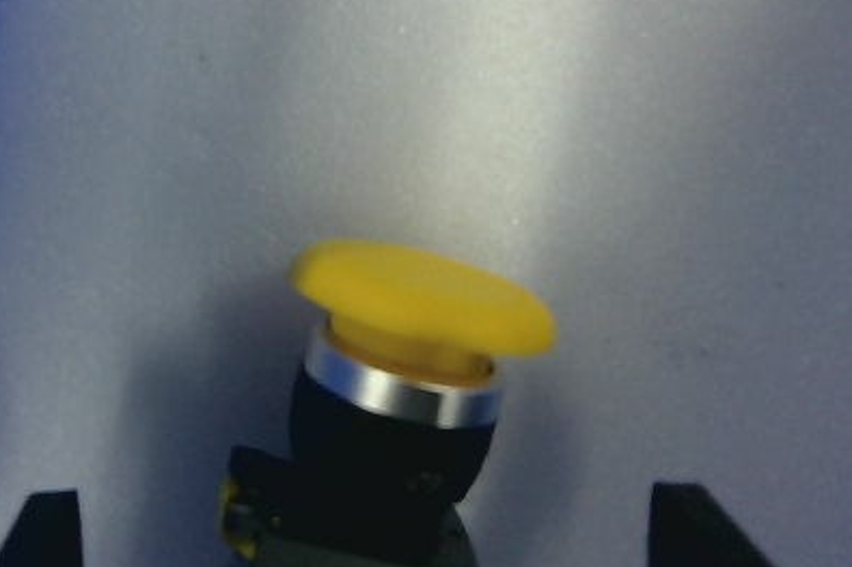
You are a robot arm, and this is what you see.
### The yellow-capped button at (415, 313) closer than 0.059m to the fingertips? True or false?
True

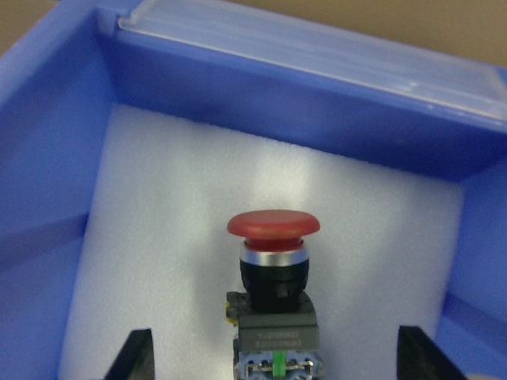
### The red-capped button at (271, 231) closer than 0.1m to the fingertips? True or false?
True

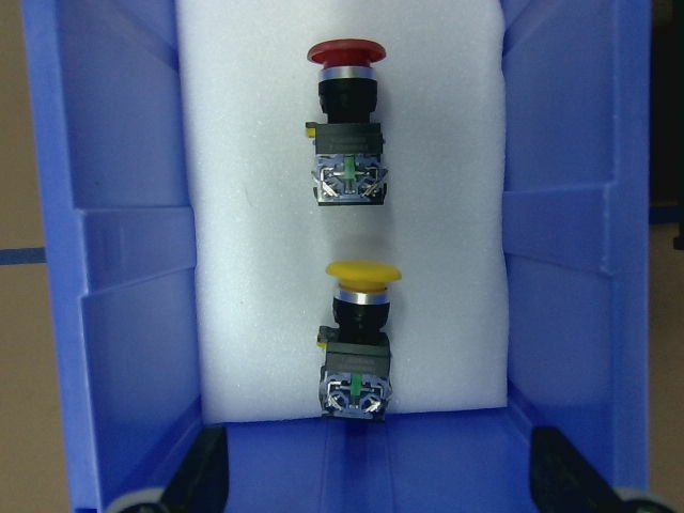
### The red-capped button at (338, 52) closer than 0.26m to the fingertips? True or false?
True

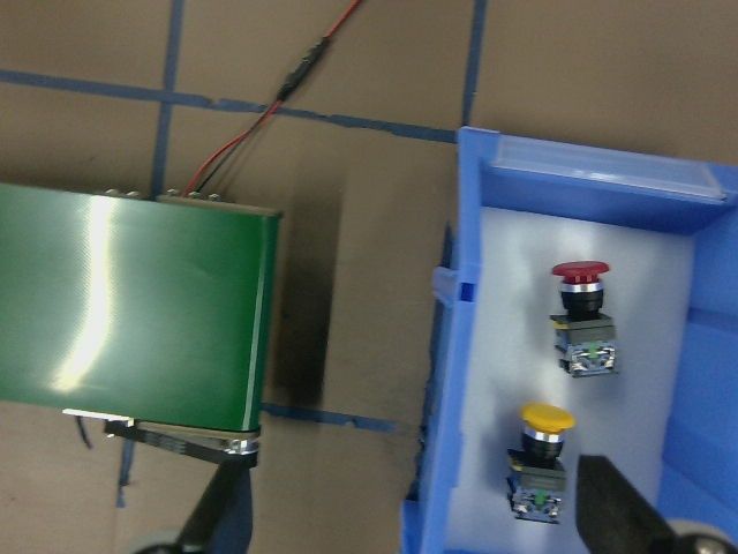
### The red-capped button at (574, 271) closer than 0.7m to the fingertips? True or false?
True

